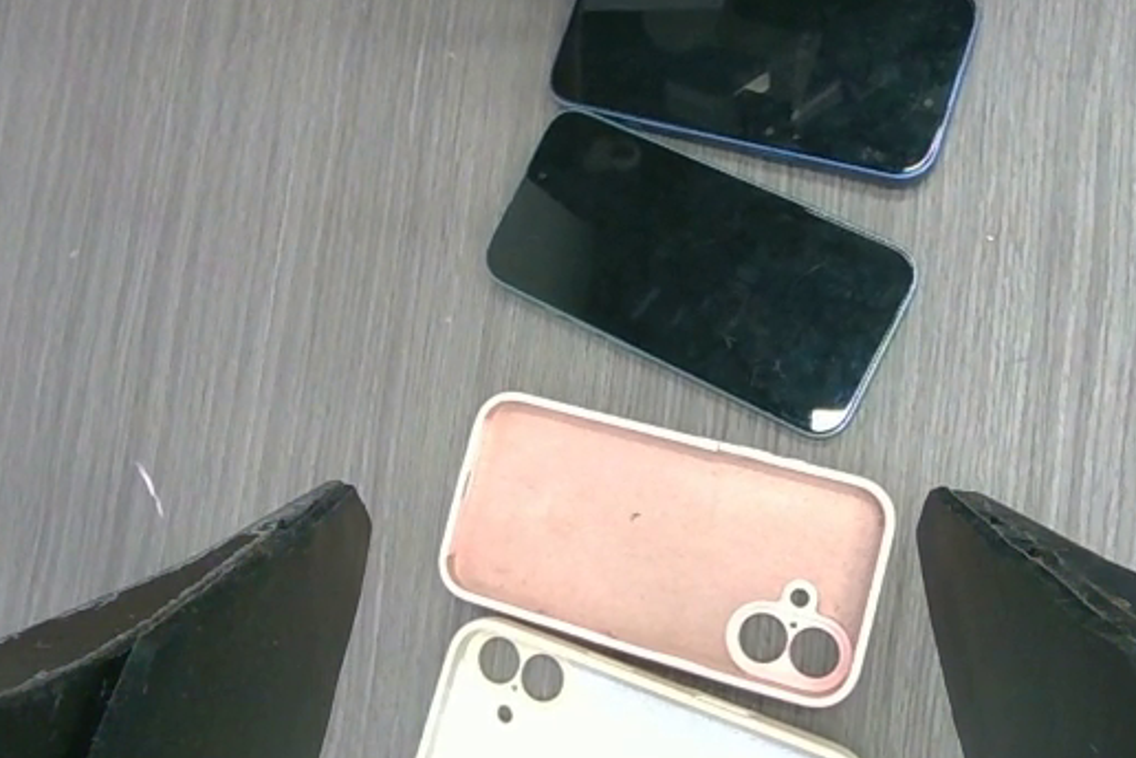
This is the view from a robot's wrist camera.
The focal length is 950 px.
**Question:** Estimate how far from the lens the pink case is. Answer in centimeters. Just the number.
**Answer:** 32.8

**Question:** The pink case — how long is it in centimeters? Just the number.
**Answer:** 15.3

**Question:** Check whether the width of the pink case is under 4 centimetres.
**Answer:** No.

